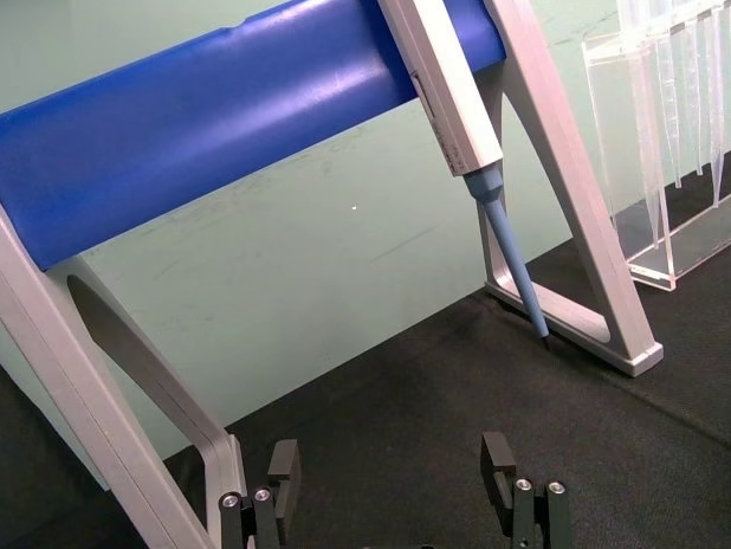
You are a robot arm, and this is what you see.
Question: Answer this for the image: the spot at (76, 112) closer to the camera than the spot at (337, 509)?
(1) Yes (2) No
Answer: (1)

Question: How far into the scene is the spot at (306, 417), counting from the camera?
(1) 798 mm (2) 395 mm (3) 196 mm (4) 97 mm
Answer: (2)

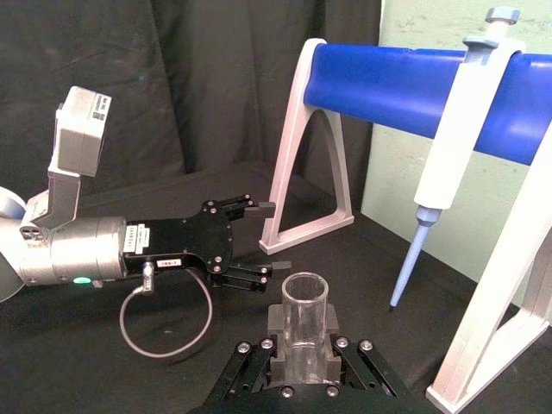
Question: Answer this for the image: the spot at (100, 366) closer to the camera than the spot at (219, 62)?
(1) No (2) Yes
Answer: (2)

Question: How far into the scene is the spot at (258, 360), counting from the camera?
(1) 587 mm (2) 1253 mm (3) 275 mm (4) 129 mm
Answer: (4)

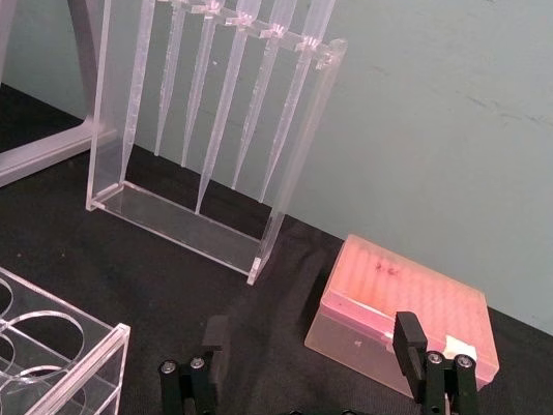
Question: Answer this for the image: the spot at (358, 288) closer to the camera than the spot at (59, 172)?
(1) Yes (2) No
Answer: (1)

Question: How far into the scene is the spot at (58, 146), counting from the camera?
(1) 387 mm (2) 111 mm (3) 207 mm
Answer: (1)

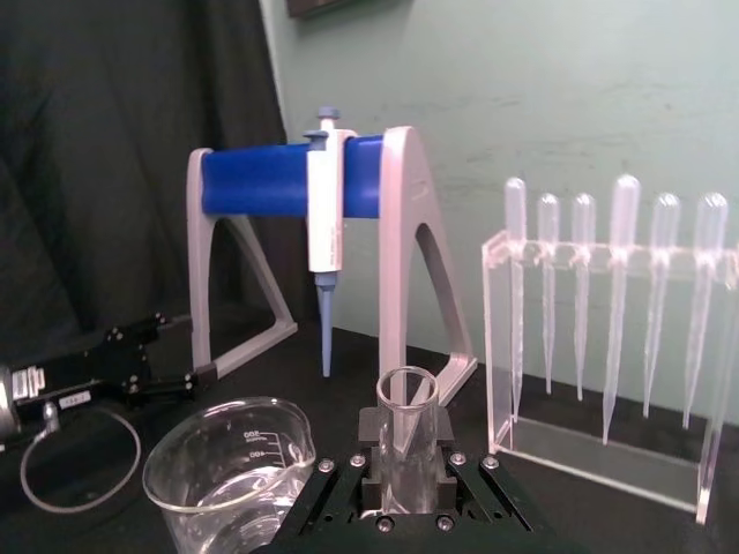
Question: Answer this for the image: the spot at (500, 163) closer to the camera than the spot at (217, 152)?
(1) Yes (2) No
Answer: (2)

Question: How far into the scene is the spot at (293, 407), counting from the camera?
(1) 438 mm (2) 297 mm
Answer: (2)

